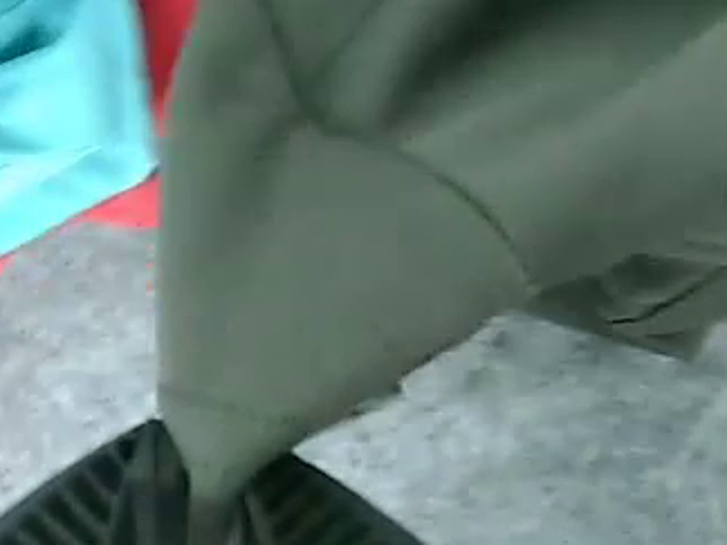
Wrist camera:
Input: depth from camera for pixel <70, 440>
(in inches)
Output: Depth: 9.1 inches.
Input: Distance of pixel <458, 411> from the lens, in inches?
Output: That's 9.2 inches.
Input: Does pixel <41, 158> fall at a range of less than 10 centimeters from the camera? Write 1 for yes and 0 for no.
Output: 0
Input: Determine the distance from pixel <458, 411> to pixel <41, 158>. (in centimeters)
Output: Close to 11.1 centimeters.
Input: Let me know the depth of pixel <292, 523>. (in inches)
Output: Approximately 4.4 inches.
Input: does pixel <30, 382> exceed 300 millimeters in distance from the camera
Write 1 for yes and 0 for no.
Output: 0
